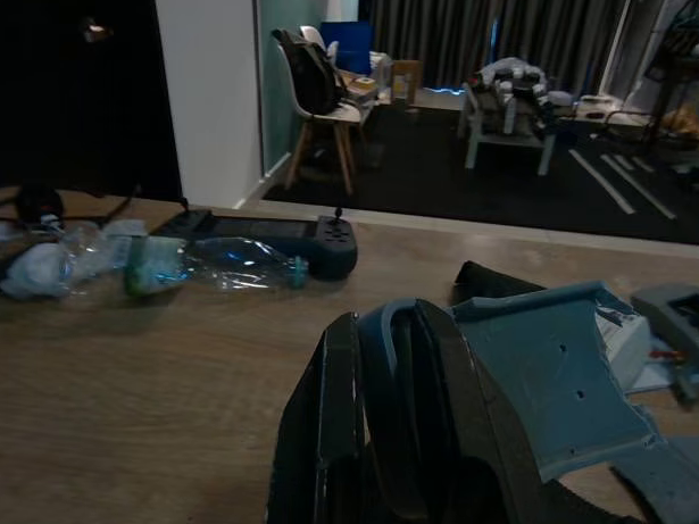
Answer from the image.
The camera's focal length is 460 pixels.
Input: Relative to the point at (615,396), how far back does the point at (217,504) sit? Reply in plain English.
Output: 9.9 cm, approximately.
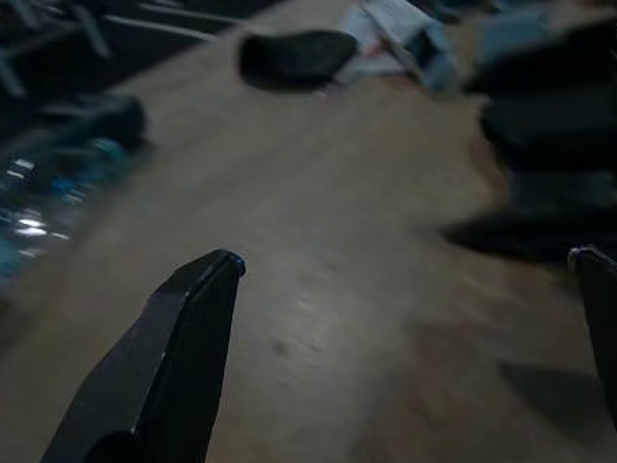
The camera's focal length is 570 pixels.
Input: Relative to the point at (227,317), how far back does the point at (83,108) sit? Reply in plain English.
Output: 30.9 cm, approximately.
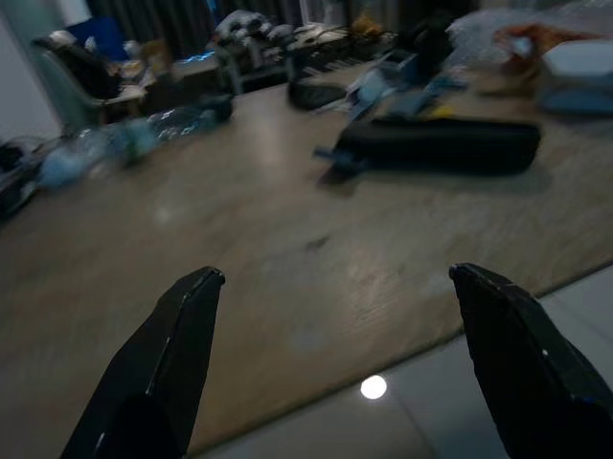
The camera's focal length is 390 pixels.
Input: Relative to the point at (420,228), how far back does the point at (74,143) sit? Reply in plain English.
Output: 23.7 cm, approximately.
